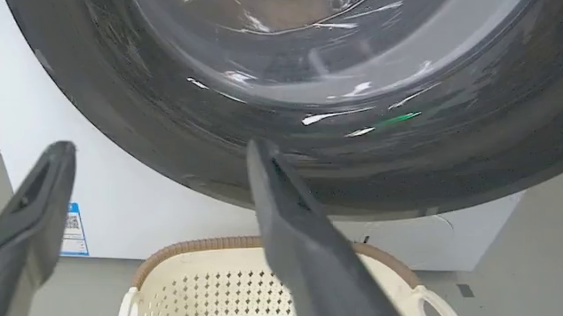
Question: Estimate the distance between the camera and the surface at (244, 85).
Answer: The surface at (244, 85) is at a depth of 42.8 centimetres.

Question: Estimate depth: the surface at (179, 138).
Answer: From the lens, the surface at (179, 138) is about 41.6 centimetres away.

Question: Estimate depth: the surface at (67, 263).
Answer: From where the picture was taken, the surface at (67, 263) is about 59.6 centimetres away.

Question: Straight-line distance, the surface at (244, 85) to the surface at (67, 263)?
Answer: Straight-line distance, the surface at (244, 85) to the surface at (67, 263): 39.5 centimetres.

Question: How far is the surface at (234, 137) away from the surface at (488, 42)?
Answer: From the surface at (234, 137) to the surface at (488, 42) it is 22.7 centimetres.

Question: How far is the surface at (179, 138) from the surface at (27, 128)?
Answer: The vector from the surface at (179, 138) to the surface at (27, 128) has a length of 17.8 centimetres.

Question: What depth does the camera see the surface at (234, 137) at?
Answer: In camera coordinates, the surface at (234, 137) has a depth of 42.1 centimetres.

Question: Looking at this photo, what's the depth of the surface at (405, 19)?
Answer: Along the camera's viewing axis, the surface at (405, 19) is 43.0 centimetres out.

